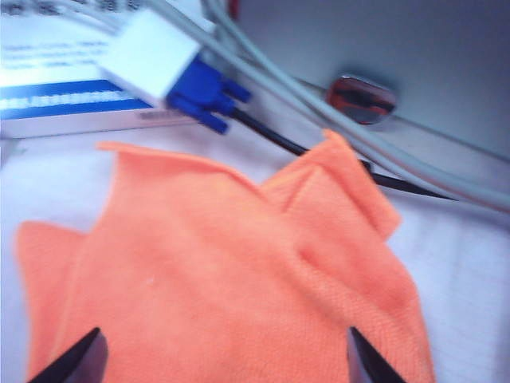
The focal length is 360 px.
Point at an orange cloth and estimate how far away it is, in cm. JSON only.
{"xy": [232, 279], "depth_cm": 17.4}
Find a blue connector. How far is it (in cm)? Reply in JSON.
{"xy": [202, 94], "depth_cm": 19.9}
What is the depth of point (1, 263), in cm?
19.3
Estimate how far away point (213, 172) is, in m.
0.19
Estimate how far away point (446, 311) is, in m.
0.21
